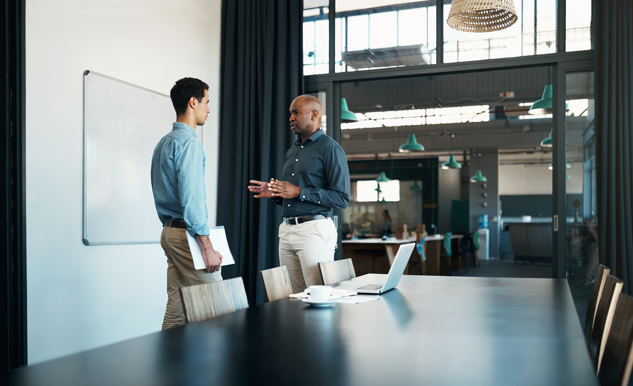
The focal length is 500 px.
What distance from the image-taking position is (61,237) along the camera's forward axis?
9.71ft

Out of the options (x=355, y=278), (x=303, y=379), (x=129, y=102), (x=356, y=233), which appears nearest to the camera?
(x=303, y=379)

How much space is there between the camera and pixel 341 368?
3.25ft

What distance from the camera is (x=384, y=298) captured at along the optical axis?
1893 mm

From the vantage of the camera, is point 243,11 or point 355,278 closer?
point 355,278

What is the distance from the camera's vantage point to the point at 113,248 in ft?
11.1

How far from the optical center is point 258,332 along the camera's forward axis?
131 cm

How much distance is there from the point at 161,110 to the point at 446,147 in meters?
11.6

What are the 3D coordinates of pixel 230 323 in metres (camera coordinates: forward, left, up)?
(1.42, 0.25, -0.37)

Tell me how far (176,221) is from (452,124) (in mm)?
12291

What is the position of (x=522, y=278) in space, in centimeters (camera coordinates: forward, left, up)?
(256, -106, -44)

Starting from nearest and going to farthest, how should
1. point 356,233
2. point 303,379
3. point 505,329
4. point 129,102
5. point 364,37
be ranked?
1. point 303,379
2. point 505,329
3. point 129,102
4. point 364,37
5. point 356,233

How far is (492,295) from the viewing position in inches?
78.8

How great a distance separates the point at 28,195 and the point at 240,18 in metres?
2.65

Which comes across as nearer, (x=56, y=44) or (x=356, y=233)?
(x=56, y=44)

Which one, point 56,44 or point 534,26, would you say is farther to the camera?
point 534,26

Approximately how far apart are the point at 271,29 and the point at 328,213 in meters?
2.34

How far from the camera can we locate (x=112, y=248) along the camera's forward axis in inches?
132

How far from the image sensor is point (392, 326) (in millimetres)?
1384

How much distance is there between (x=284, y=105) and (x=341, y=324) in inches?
130

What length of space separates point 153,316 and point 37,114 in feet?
5.51

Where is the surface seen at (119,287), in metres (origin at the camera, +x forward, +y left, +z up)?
(3.42, 1.36, -0.66)

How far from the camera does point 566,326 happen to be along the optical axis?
1388 millimetres
